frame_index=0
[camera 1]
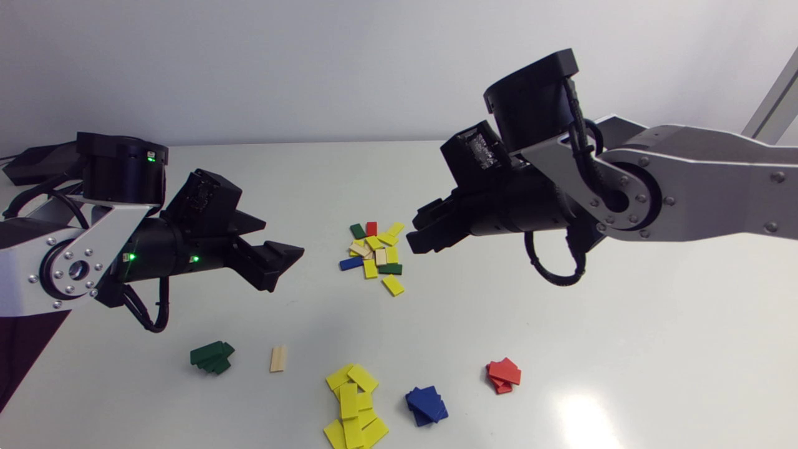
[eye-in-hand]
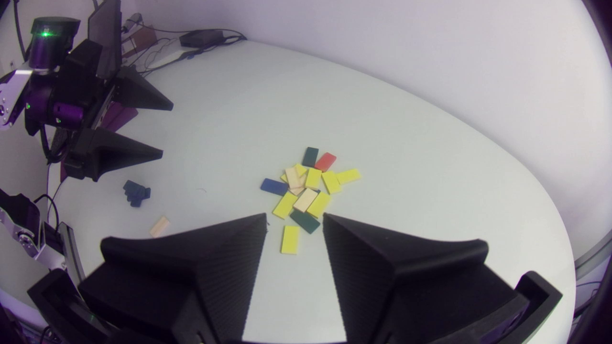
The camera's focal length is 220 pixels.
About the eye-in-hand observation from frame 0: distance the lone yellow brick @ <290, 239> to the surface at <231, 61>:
663 mm
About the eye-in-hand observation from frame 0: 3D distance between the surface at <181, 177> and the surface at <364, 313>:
384 mm
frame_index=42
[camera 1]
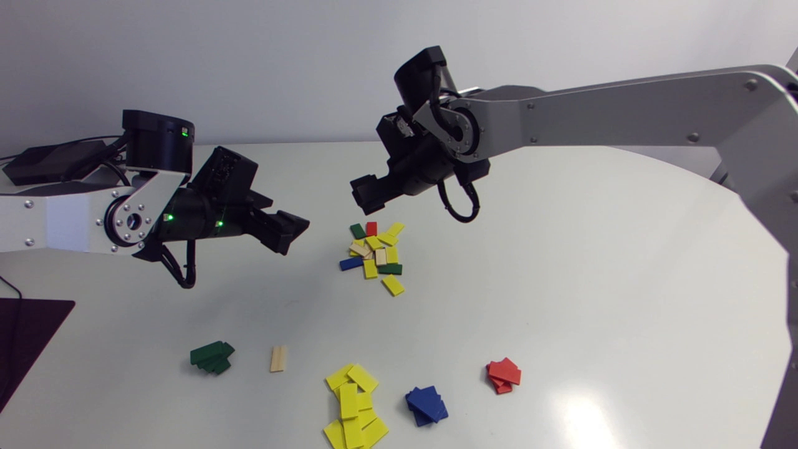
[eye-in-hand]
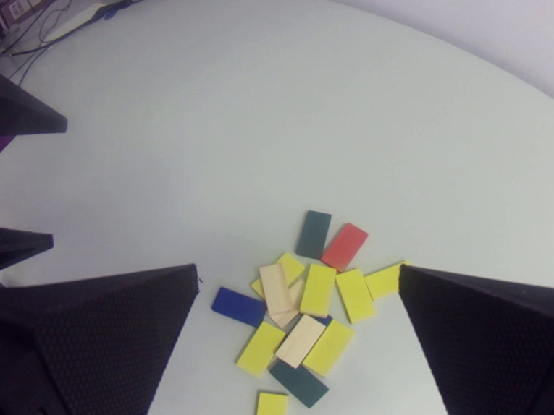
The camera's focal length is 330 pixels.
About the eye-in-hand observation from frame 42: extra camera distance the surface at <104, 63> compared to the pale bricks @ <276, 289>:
245 mm
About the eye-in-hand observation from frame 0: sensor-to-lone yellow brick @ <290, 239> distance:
291 mm
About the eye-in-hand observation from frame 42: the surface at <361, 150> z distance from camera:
328 mm
